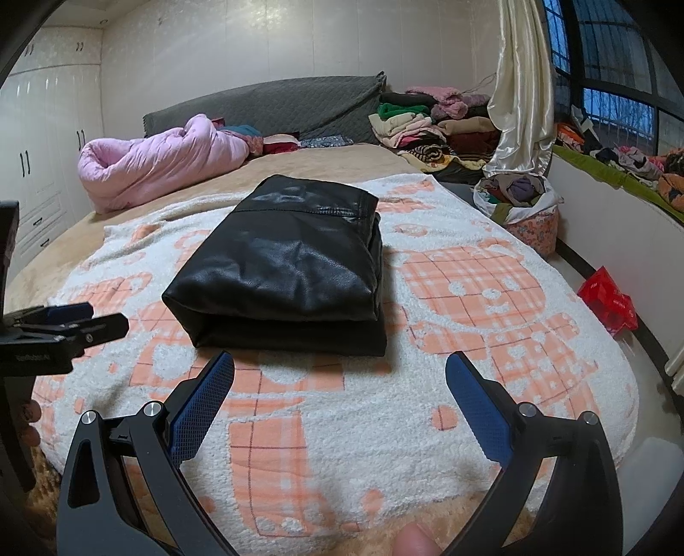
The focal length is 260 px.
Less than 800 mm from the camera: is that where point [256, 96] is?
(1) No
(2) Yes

1

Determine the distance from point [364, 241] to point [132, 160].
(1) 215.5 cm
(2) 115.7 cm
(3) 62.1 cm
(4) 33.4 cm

2

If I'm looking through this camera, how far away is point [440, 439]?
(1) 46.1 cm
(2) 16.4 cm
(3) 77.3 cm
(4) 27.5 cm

2

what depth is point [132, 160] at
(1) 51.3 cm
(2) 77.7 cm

2

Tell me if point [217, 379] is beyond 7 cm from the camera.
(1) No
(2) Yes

2

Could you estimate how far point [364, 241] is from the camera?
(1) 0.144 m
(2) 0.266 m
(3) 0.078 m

2

